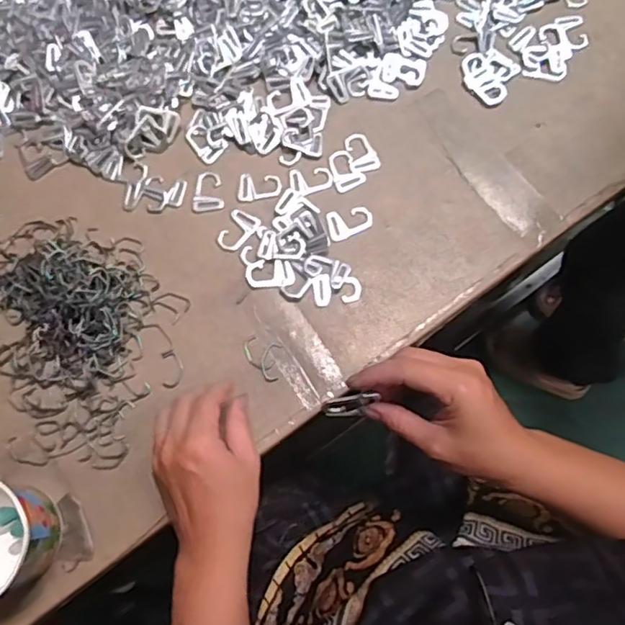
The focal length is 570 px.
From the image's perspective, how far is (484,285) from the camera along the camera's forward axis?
0.529m

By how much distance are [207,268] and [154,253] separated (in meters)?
0.053

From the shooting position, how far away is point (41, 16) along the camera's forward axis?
2.009 feet

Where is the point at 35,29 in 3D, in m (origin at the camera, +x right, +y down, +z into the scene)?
(-0.293, -0.300, 0.607)

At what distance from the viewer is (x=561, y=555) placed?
1.124 ft

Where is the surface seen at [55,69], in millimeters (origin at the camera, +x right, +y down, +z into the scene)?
(-266, -252, 595)

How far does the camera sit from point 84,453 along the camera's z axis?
0.495m

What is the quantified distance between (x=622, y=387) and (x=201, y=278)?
3.684 ft

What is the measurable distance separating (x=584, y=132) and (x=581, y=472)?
1.143 feet

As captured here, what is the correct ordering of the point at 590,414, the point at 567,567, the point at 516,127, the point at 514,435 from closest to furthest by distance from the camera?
the point at 567,567
the point at 514,435
the point at 516,127
the point at 590,414

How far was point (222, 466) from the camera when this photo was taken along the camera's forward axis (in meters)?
0.395

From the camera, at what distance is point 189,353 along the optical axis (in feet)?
1.694

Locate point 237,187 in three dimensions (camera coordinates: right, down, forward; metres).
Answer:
(-0.073, -0.122, 0.561)

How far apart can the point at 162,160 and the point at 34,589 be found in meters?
0.396

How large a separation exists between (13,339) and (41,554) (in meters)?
0.193

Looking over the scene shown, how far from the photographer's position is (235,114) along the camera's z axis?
57.6 centimetres

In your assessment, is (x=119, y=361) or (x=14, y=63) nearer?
(x=119, y=361)

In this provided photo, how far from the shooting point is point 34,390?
511 millimetres

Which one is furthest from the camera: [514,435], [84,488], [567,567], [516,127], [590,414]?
[590,414]

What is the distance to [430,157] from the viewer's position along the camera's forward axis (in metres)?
0.560

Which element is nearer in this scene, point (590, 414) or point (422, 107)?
point (422, 107)

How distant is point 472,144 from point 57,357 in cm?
43.9
